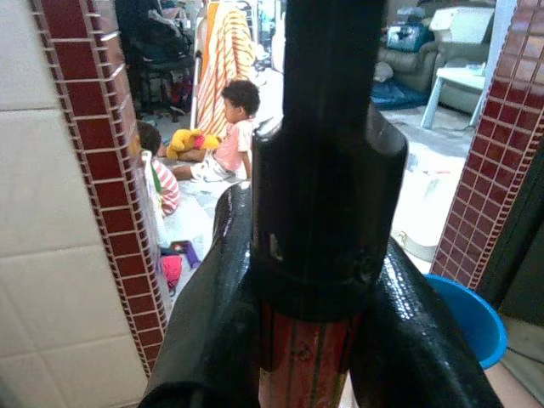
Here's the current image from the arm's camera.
[request] Calculate the distance from the spot at (530,372) to the red handle at pixel (310,362). [centimetres] Round it.
[reply] 117 centimetres
[request] Can you tell if the spot at (111,156) is more than 95 centimetres away from the camera? Return a boolean.
[reply] False
[request] What distance is the spot at (129,370) from the camera at? [centimetres] Round it.
[reply] 76 centimetres
[request] ok so the spot at (499,342) and the red handle at pixel (310,362), which one is further away from the camera in this shot
[reply] The spot at (499,342)
[request] Report the depth value at the spot at (385,297). [centimetres] Round it.
[reply] 6 centimetres
